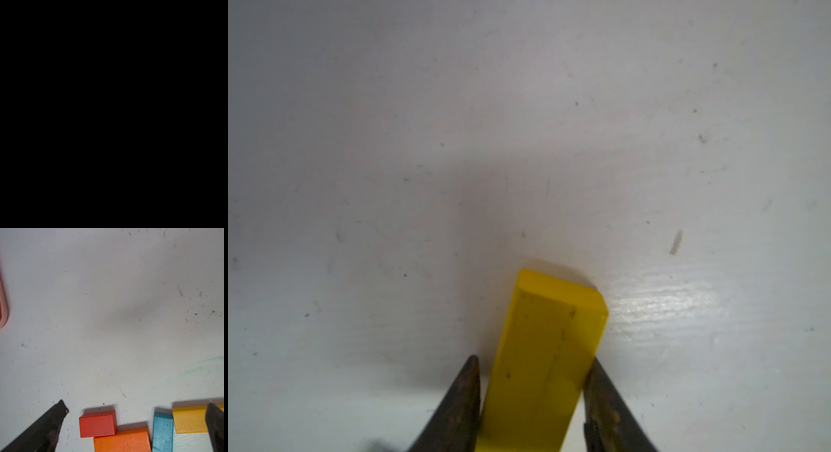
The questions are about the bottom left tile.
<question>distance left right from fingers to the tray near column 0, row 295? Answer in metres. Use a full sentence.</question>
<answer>The TCP must translate sideways to align with the tray near column 0, row 295, by 0.287m to the left.</answer>
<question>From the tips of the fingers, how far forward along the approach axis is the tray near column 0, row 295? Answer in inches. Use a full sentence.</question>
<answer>Measured along the approach axis, the fingertips are short of the tray near column 0, row 295 by 9.7in.</answer>
